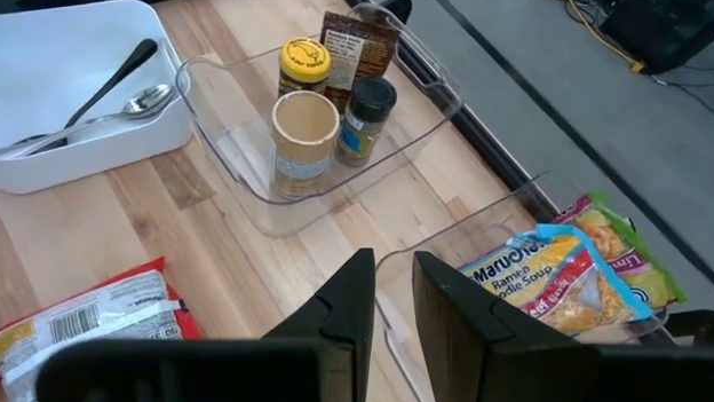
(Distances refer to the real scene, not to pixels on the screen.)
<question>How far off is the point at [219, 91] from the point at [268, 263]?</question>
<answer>My estimate is 22.6 centimeters.</answer>
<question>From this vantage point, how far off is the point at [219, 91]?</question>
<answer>45.2 centimeters from the camera.</answer>
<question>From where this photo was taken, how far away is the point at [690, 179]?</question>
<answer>Somewhere near 194.2 centimeters.</answer>
